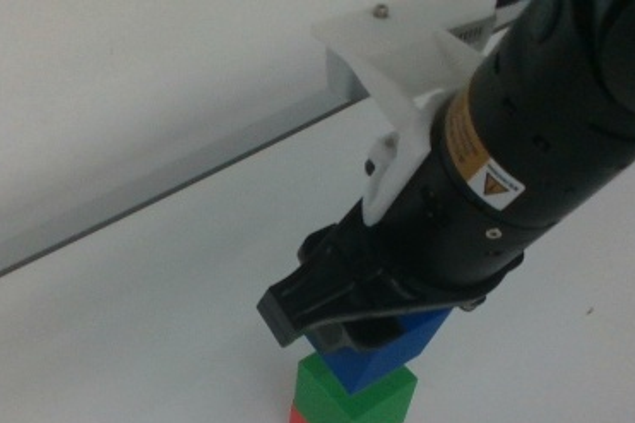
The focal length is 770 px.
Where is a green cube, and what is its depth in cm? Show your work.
Position in the image: (353, 420)
Endpoints: (295, 401), (403, 418)
Apparent size = √((403 - 295)² + (418 - 401)²) = 109 px
Actual size ≈ 6.7 cm
Distance from the camera = focal length · actual size / apparent size = 770 · 6.7 / 109 = 47.3 cm
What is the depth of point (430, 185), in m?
0.27
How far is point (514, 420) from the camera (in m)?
0.55
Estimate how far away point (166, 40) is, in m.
0.69
